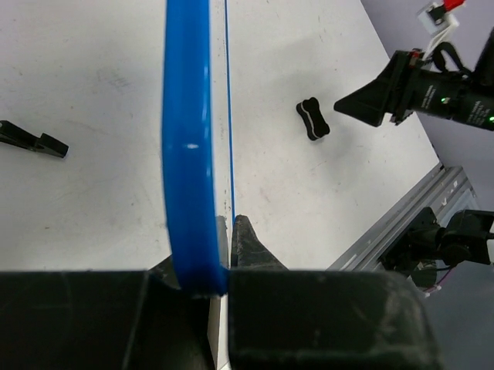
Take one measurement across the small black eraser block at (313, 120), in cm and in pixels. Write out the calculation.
Physical size: about 7.0 cm
Opposite edges: (305, 100), (321, 137)
Size in the image = sqrt((321 - 305)^2 + (137 - 100)^2) = 40 px
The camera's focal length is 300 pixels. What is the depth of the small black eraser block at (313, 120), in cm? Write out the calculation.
Depth = focal length * physical size / size in the image = 300 * 7.0 / 40 = 52.5 cm
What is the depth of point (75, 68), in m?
0.377
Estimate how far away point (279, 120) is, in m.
0.516
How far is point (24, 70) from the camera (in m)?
0.351
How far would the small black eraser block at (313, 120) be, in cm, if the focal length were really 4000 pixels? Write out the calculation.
Depth = focal length * physical size / size in the image = 4000 * 7.0 / 40 = 700.0 cm
